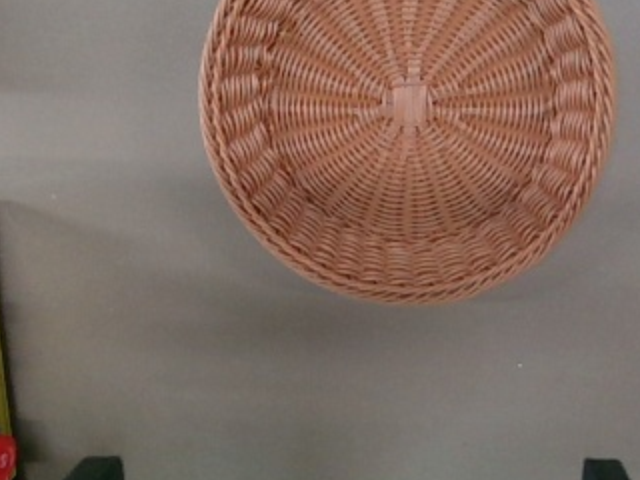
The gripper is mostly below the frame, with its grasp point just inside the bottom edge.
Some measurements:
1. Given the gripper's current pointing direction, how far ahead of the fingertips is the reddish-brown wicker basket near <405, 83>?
Roughly 43.8 centimeters.
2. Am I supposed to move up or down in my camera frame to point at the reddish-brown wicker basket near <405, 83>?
Up.
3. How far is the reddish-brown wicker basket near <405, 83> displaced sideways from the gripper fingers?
Right: 0.5 centimeters.
